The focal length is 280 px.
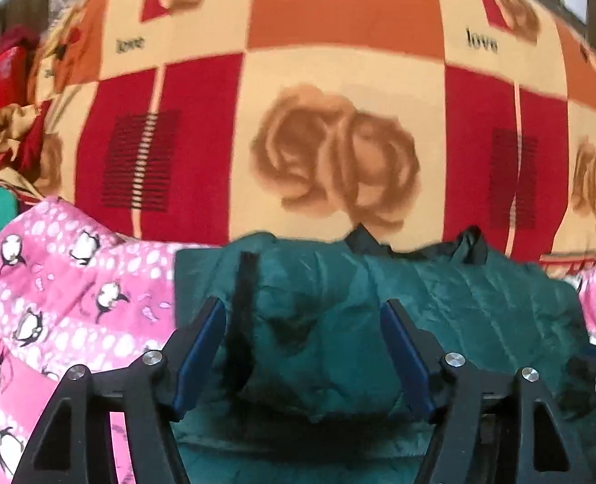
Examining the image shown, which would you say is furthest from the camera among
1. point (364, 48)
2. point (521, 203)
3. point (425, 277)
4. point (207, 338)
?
point (521, 203)

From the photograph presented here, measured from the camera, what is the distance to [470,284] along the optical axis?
0.219 metres

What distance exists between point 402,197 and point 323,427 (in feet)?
0.857

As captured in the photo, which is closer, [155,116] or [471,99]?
[471,99]

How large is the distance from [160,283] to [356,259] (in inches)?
7.90

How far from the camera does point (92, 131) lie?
0.324 m

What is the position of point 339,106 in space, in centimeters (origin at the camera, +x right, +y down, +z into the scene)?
(4.8, -15.9, 30.0)

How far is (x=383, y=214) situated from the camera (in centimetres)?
32.1

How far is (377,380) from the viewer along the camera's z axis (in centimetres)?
16.5

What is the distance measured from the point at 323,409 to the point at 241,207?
0.240 m

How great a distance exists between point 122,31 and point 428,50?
1.501ft

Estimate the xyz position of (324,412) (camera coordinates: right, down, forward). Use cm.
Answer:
(1.6, 10.8, 15.4)

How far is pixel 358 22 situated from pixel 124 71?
349mm

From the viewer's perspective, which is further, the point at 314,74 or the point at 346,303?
the point at 314,74

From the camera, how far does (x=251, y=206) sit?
326mm

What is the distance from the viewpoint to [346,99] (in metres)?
0.298

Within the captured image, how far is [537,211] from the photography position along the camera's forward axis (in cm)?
30.9

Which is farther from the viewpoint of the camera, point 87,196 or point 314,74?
point 87,196

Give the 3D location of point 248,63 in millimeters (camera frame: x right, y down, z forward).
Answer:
(-63, -225, 300)

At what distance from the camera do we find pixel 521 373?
6.1 centimetres

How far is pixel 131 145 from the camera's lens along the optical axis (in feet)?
1.076

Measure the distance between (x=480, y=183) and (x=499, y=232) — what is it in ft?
0.245

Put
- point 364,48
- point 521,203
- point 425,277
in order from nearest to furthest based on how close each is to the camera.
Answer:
point 425,277 < point 364,48 < point 521,203
